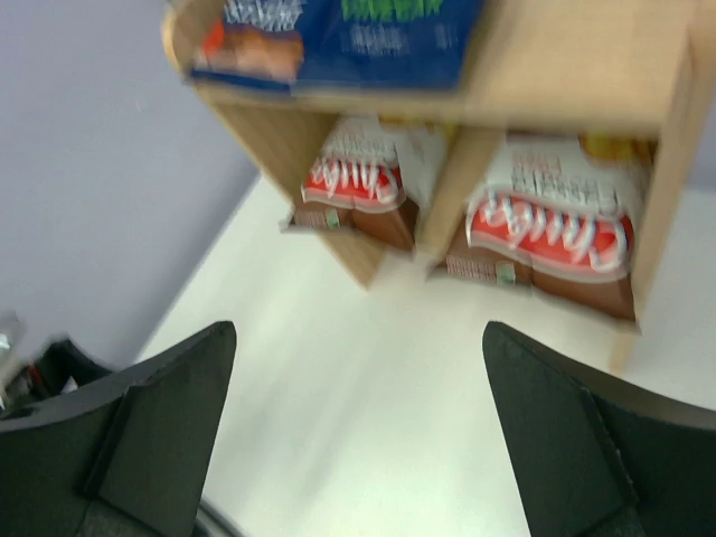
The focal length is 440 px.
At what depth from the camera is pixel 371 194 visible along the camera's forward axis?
0.45 m

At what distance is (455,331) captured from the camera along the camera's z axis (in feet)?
2.13

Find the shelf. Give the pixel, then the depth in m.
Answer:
[559, 78], 0.243 m

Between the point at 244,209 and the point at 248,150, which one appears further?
the point at 244,209

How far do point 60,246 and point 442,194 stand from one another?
663 millimetres

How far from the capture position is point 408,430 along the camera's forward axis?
23.88 inches

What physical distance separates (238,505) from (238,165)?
2.299ft

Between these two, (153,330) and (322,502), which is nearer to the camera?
(322,502)

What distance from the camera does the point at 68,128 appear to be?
71.1 centimetres

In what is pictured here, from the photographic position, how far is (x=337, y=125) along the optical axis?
1.705ft

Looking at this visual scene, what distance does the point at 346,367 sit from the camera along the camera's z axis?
69.1 centimetres

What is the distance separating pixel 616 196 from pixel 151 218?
2.673 feet

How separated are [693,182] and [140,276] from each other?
969mm

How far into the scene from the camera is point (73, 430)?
0.07m

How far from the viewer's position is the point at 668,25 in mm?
231

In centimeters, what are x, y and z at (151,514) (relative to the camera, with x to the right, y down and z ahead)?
(-4.4, 5.1, 9.1)

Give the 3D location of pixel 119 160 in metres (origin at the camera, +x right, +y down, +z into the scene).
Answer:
(-0.442, -0.205, 0.789)

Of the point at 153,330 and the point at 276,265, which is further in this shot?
the point at 153,330
